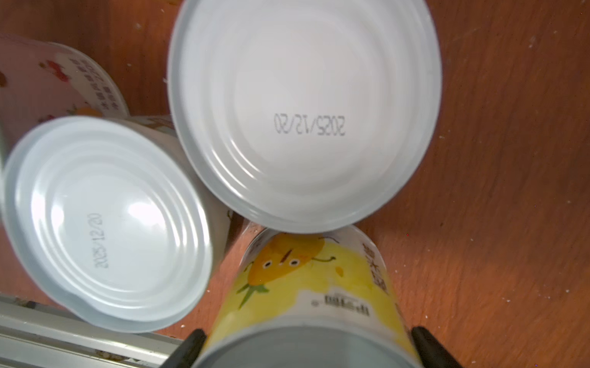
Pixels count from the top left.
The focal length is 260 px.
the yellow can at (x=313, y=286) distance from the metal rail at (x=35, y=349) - 25.6 centimeters
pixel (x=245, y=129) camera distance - 7.8 centimeters
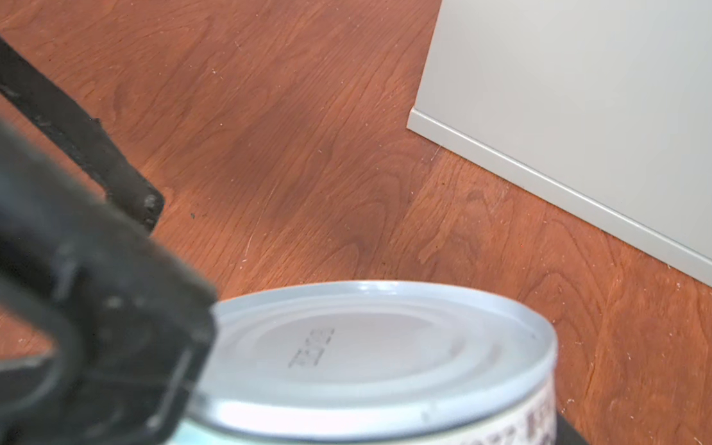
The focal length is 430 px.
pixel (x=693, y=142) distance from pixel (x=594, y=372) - 14.0 centimeters
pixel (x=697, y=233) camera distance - 28.6 centimeters
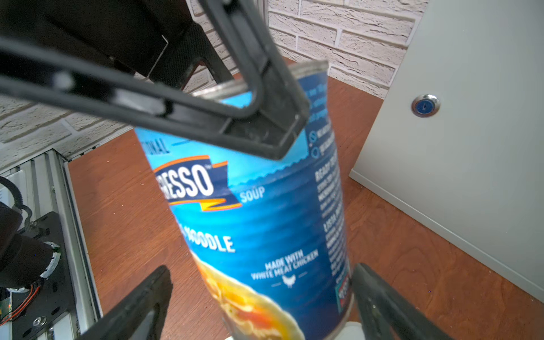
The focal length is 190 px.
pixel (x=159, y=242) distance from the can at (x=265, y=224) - 34.2 centimeters
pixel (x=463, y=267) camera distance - 27.2 centimeters
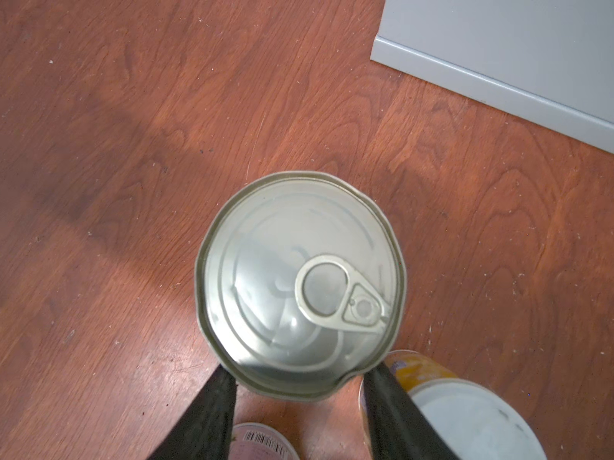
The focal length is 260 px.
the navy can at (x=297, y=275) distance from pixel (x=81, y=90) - 29.7 centimeters
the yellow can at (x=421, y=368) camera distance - 14.1 centimeters
